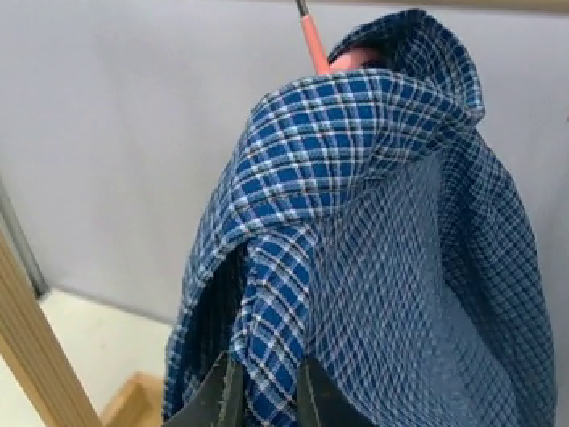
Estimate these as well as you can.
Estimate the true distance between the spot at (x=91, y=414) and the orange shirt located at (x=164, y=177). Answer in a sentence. The camera can't see the orange shirt from here.
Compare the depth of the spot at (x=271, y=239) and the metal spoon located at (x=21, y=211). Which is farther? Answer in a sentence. I don't see the metal spoon anywhere in the frame.
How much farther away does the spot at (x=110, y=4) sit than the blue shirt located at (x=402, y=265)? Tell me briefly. Something like 427 millimetres.
